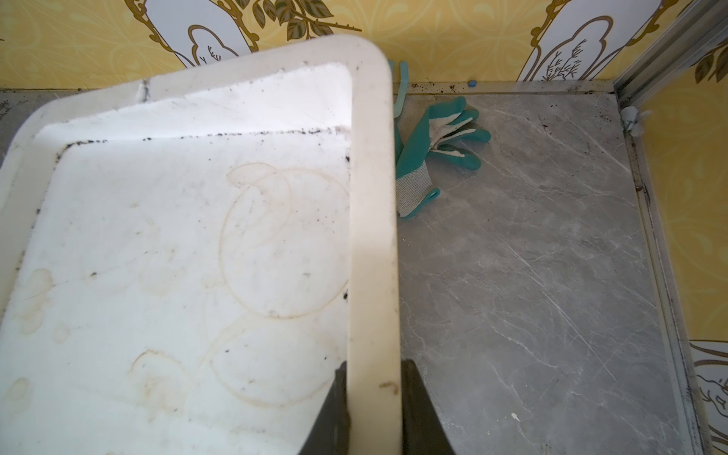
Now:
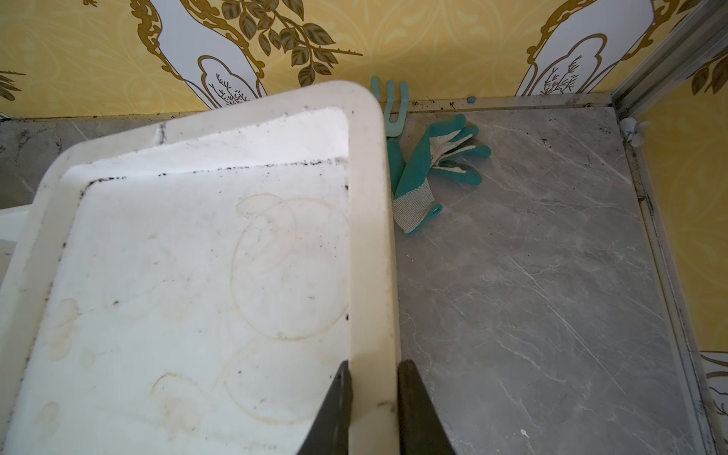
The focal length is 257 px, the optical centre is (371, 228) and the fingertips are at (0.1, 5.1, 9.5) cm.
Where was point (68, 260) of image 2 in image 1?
[42, 228]
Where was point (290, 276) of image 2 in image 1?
[284, 251]
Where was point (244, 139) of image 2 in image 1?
[236, 99]
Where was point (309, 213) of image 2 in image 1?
[306, 185]
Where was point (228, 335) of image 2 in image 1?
[215, 312]
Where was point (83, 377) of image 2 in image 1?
[53, 350]
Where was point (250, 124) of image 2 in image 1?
[243, 80]
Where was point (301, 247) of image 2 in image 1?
[296, 220]
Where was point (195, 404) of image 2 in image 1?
[178, 383]
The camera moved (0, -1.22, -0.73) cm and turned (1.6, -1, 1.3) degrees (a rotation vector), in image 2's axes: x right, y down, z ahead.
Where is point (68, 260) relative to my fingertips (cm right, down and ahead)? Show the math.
Same point in image 1: (42, 228)
Lens distortion: small, but non-square pixels can throw off triangulation
Depth by eye: about 16.9 cm
Right of the camera = (x - centre x) * depth / focal length = (68 - 371) * 16.9 / 257 = -19.9 cm
Down from the camera = (y - centre y) * depth / focal length = (260 - 228) * 16.9 / 257 = 2.1 cm
From the fingertips = (right, down, depth) - fingertips = (-19.9, 2.1, 16.9) - (0.1, 5.1, 9.5) = (-20.0, -3.0, 7.4) cm
Is that point where the fingertips would close? no
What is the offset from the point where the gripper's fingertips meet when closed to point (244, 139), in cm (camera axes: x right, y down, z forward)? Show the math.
Same point in image 1: (236, 99)
Lens distortion: small
With the camera's turn undone = (236, 99) rotated by (-1.6, 1, -1.3) degrees = (241, 112)
Parallax in y = 112 - 139 = -27 px
Pixels from centre = 112 - 228 = -116 px
Depth = (focal length * move down - pixels from centre * move ahead) / parallax = (257 * (-1.22) - (-116) * (-0.73)) / (-27) = (-313.54 - 84.68) / (-27) = -398.22 / (-27) = 14.7 cm
Right of the camera: about -7.3 cm
Down from the camera: about -4.8 cm
From the fingertips = (right, down, depth) - fingertips = (-7.3, -4.8, 14.7) - (0.1, 5.1, 9.5) = (-7.4, -9.9, 5.2) cm
Is that point where the fingertips would close? no
